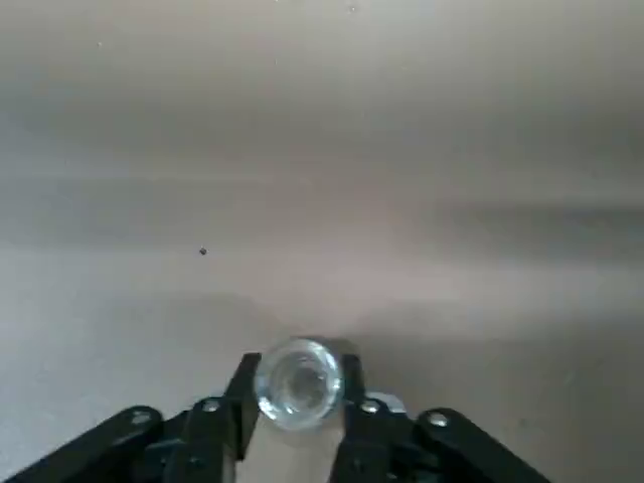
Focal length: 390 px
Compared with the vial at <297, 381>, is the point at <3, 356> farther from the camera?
Yes.
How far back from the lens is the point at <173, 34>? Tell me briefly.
Depth: 22.8 centimeters.
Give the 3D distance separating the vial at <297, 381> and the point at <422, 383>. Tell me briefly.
7.1 centimeters or so.
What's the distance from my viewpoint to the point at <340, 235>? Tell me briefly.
19.9 centimeters from the camera.
